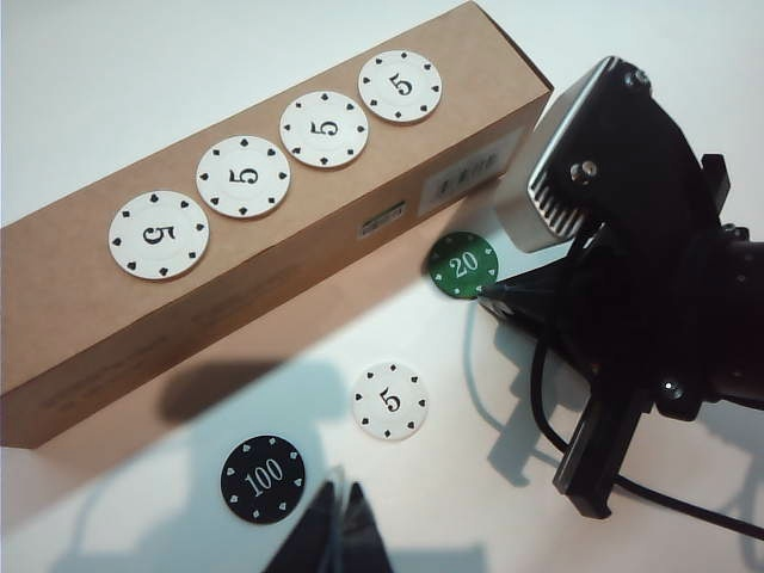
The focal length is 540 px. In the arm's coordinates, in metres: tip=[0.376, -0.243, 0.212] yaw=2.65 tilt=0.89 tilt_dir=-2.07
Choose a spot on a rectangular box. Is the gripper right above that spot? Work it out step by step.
Rectangular box: pixel (91, 331)
Where the gripper would land: (362, 508)
Error right in the picture ~ -0.104 m
Error up in the picture ~ 0.060 m
Picture right, in the arm's axes = (cos(yaw), sin(yaw)) = (cos(2.65), sin(2.65)) = (-0.882, 0.472)
Picture up, in the arm's axes = (-sin(yaw), cos(yaw)) = (-0.472, -0.882)
Move = error right * picture right + error up * picture up = -0.104 * (-0.882, 0.472) + 0.060 * (-0.472, -0.882) = (0.063, -0.102) m
Target = tip + move = (0.376, -0.243) + (0.063, -0.102) = (0.439, -0.345) m
Distance to move = sqrt(0.063**2 + (-0.102)**2) = 0.120 m
Lined up (within 0.02 m)? 0.120 >= 0.02, so no
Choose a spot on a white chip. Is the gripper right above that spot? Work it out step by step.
White chip: pixel (160, 232)
Where the gripper would land: (362, 508)
Error right in the picture ~ -0.084 m
Error up in the picture ~ 0.101 m
Picture right, in the arm's axes = (cos(yaw), sin(yaw)) = (cos(2.65), sin(2.65)) = (-0.882, 0.472)
Picture up, in the arm's axes = (-sin(yaw), cos(yaw)) = (-0.472, -0.882)
Move = error right * picture right + error up * picture up = -0.084 * (-0.882, 0.472) + 0.101 * (-0.472, -0.882) = (0.026, -0.129) m
Target = tip + move = (0.376, -0.243) + (0.026, -0.129) = (0.402, -0.372) m
Distance to move = sqrt(0.026**2 + (-0.129)**2) = 0.132 m
Lined up (within 0.02 m)? 0.132 >= 0.02, so no
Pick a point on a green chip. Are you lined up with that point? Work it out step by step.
Green chip: pixel (462, 263)
Where the gripper would land: (362, 508)
Error right in the picture ~ 0.050 m
Error up in the picture ~ 0.125 m
Picture right, in the arm's axes = (cos(yaw), sin(yaw)) = (cos(2.65), sin(2.65)) = (-0.882, 0.472)
Picture up, in the arm's axes = (-sin(yaw), cos(yaw)) = (-0.472, -0.882)
Move = error right * picture right + error up * picture up = 0.050 * (-0.882, 0.472) + 0.125 * (-0.472, -0.882) = (-0.103, -0.087) m
Target = tip + move = (0.376, -0.243) + (-0.103, -0.087) = (0.273, -0.330) m
Distance to move = sqrt((-0.103)**2 + (-0.087)**2) = 0.135 m
Lined up (within 0.02 m)? 0.135 >= 0.02, so no
